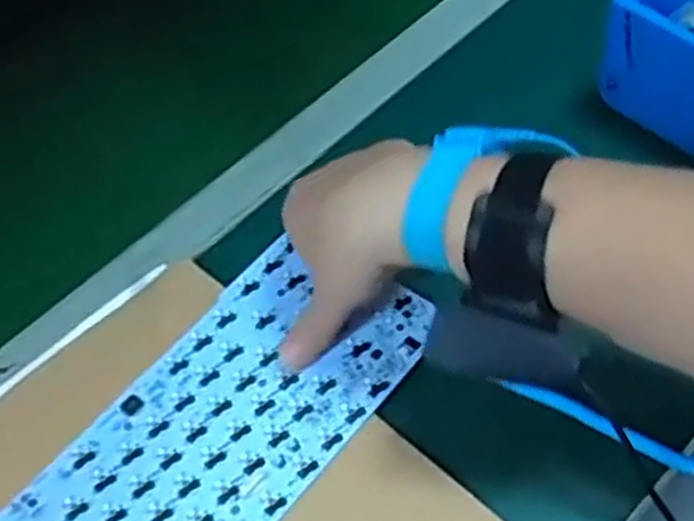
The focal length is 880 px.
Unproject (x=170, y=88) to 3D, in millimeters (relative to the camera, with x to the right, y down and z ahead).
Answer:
(-172, -170, 935)

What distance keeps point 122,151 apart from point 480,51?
1.443ft

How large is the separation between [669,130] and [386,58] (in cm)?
21.6

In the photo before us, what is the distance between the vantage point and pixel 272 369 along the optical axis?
49.3 cm

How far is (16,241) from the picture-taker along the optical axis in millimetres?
928

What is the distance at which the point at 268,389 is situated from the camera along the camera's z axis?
48.7 cm

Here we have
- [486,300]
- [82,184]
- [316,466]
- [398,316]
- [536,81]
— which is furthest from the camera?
[82,184]

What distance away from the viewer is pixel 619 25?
53.2cm

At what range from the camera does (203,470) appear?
46.2cm

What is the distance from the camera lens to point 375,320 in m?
0.503

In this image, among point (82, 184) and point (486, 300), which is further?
point (82, 184)

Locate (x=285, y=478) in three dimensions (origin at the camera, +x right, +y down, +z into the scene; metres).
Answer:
(-0.030, 0.112, 0.452)

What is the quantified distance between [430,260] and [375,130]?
0.224 m

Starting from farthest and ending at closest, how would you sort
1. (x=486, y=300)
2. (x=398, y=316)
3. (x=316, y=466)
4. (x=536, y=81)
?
(x=536, y=81)
(x=398, y=316)
(x=316, y=466)
(x=486, y=300)

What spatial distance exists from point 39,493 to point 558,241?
0.296 metres

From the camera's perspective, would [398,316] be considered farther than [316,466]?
Yes

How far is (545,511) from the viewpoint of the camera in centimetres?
42.9

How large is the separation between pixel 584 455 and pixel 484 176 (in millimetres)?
162

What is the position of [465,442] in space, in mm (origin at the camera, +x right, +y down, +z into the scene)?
(63, 96, 454)

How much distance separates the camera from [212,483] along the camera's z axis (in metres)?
0.457

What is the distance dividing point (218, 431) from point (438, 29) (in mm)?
351

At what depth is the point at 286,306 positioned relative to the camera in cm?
51.8
